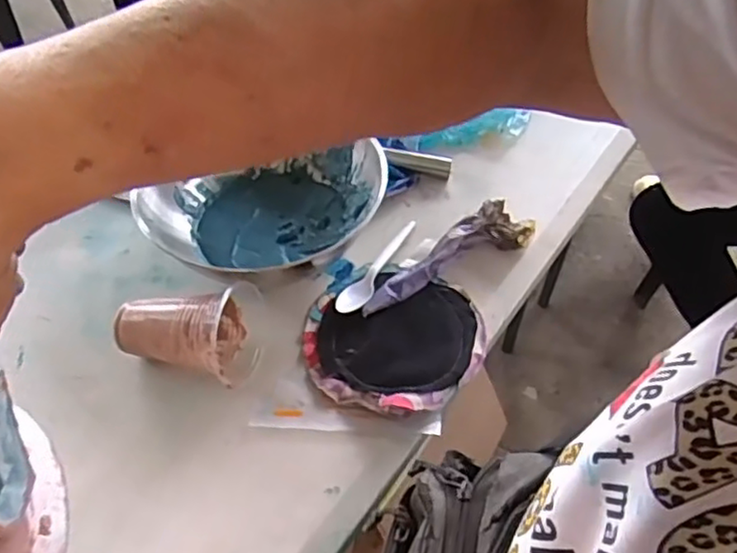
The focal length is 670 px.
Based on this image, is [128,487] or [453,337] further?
[453,337]

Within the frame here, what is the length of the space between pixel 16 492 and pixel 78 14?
101.33 inches

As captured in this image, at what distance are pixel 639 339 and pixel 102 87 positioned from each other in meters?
1.51

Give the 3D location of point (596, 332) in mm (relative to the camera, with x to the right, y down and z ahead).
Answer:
(525, 129, 1522)

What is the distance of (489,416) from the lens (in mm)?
1172

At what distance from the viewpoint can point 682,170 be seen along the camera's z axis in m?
0.27

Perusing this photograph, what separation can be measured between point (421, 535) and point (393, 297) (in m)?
0.28

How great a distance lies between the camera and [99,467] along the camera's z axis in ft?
1.85

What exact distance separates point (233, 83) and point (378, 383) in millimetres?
434

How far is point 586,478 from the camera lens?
27.7 centimetres

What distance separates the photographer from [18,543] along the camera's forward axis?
0.33 m

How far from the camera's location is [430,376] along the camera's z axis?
1.951 feet

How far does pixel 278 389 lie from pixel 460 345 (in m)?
0.17

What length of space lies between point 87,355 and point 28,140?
1.731 ft

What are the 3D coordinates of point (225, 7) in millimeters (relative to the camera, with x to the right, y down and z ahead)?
(-41, -77, 191)

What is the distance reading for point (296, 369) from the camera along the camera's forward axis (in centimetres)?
62.6

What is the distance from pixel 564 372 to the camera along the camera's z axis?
1448 mm

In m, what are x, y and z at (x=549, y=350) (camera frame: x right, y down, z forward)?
(0.405, 0.165, 1.489)

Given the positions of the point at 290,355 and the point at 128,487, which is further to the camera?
the point at 290,355

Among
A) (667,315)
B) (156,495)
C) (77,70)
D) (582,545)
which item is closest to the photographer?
(77,70)

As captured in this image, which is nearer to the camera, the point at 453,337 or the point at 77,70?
the point at 77,70

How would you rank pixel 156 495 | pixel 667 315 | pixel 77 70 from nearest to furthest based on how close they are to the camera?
pixel 77 70, pixel 156 495, pixel 667 315

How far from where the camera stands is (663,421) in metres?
0.24
